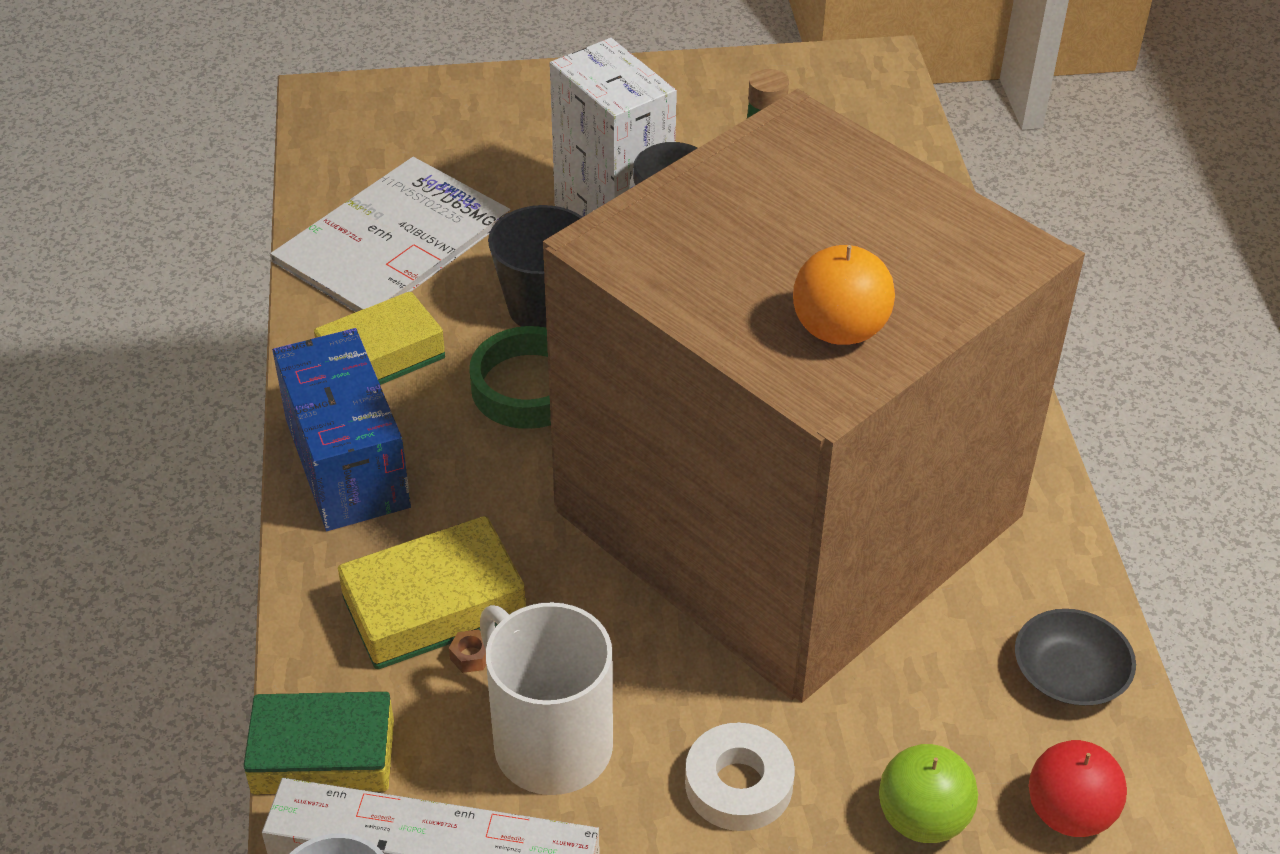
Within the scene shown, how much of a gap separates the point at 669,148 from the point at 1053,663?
51.3 cm

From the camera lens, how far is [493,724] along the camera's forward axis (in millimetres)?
1170

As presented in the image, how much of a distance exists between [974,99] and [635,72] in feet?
5.124

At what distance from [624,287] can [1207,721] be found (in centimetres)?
122.0

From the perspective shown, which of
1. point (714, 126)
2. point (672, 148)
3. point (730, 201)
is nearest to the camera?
point (730, 201)

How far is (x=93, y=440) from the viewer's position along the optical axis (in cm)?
237.6

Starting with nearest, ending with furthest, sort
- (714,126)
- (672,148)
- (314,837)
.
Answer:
(314,837) → (672,148) → (714,126)

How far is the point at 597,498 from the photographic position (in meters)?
1.296

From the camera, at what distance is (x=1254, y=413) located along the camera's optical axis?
242.2 centimetres

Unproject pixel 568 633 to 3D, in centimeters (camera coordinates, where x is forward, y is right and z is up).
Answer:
(118.1, -4.7, -13.6)

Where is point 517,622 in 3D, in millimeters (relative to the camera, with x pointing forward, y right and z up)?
(1164, -79, -127)

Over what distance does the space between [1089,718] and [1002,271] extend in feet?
1.038

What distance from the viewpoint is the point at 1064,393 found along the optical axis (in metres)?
2.447

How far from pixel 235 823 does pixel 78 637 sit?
342 millimetres

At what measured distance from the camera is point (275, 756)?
3.819 ft

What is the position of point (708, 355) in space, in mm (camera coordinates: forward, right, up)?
(1101, 42, 44)

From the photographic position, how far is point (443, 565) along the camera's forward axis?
127.3 cm

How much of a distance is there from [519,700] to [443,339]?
429 mm

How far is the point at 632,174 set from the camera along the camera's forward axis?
1.491 metres

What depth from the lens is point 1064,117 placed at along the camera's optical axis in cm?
288.7

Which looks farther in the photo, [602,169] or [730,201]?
[602,169]

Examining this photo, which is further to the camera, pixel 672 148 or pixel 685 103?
pixel 685 103

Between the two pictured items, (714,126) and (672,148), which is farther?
(714,126)
